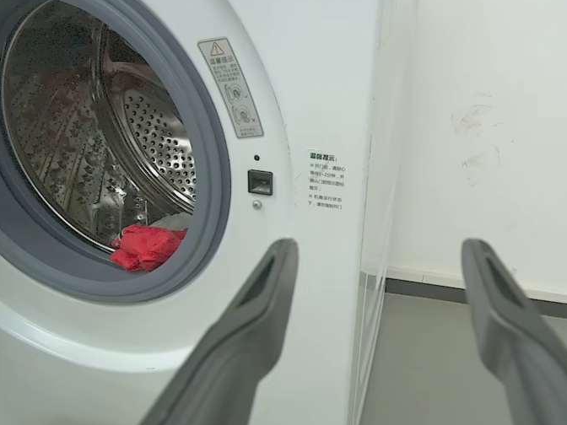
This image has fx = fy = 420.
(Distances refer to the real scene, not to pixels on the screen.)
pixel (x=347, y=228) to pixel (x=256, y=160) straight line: 10.1 cm.
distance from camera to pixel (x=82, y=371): 54.6 cm.
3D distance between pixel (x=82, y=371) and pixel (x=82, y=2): 40.6 cm.
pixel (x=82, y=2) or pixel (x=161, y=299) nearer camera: Pixel (x=82, y=2).
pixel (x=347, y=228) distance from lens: 35.5 cm.
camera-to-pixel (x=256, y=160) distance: 38.2 cm.
